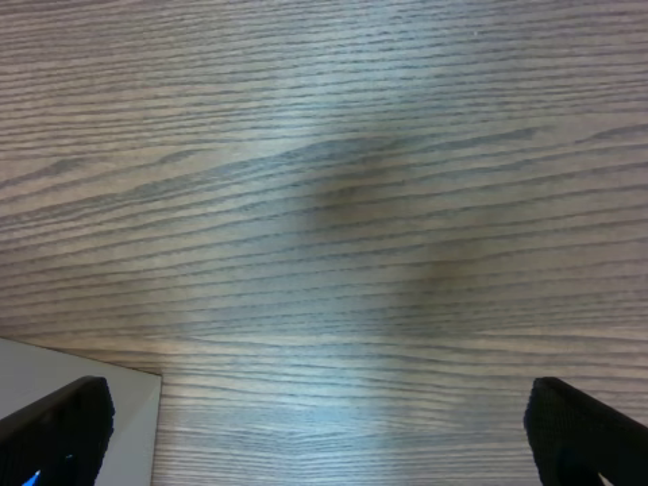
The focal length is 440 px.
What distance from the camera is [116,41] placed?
0.781ft

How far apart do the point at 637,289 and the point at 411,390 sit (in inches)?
5.67

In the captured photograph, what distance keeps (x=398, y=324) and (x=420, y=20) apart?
0.559ft

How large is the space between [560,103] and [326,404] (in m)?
0.225

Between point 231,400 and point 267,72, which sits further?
point 231,400

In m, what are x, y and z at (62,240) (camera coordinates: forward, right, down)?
(0.274, -0.167, -0.001)

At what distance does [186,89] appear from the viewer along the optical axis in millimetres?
243

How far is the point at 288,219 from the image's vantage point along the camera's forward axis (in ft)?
0.847

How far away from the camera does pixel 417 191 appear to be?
0.812 feet

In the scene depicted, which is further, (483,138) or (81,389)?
(483,138)

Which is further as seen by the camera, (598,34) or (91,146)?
(91,146)

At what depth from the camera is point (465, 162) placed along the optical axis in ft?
0.792

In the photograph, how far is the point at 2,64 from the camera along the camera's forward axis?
0.246 m

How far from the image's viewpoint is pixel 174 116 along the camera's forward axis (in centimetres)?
24.7

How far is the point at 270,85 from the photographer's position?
0.238 m

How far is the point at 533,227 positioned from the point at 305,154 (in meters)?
0.134

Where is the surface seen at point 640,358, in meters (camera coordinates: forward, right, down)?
(0.264, 0.188, 0.069)

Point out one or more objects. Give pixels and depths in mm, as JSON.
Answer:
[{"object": "box", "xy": [6, 392], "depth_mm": 244}]
